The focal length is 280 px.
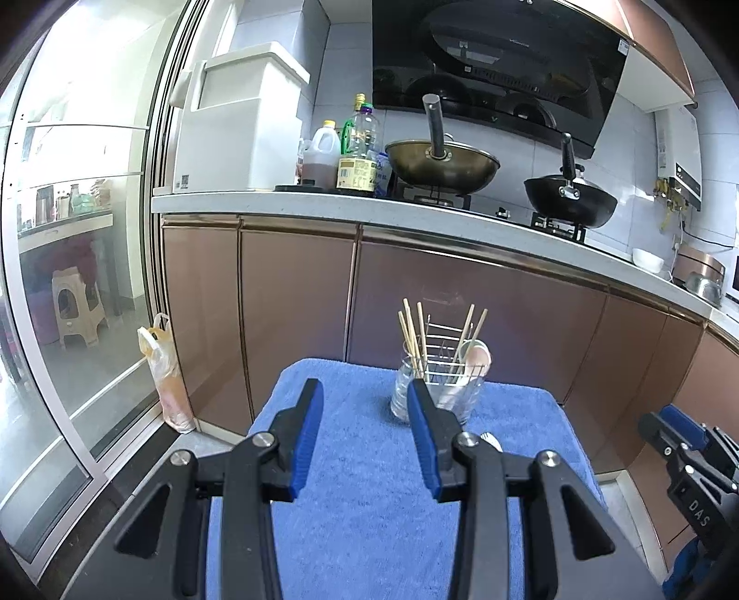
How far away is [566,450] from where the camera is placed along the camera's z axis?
0.376 metres

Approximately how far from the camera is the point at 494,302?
518 mm

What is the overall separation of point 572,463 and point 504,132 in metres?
1.087

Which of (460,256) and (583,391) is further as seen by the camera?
(583,391)

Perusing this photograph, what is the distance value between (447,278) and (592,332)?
0.387 metres

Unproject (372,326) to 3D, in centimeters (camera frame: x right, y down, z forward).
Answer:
(1.2, 3.1, 57.7)

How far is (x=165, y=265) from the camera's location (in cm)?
60.9

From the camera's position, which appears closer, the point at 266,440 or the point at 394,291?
the point at 266,440

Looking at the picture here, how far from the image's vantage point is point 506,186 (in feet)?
3.008

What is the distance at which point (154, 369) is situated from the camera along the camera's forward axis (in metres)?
0.712

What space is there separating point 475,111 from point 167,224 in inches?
41.18

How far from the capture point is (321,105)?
907mm

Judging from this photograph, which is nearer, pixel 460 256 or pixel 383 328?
pixel 460 256

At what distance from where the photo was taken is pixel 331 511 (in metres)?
0.285

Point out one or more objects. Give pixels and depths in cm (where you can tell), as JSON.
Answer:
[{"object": "glass sliding door", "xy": [68, 286]}, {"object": "white bin", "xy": [240, 125], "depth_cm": 46.3}]

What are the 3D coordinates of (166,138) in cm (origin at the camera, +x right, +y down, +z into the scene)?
(-64.8, -56.2, 62.3)

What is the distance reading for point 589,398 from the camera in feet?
1.829

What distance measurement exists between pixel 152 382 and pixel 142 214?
0.643 metres
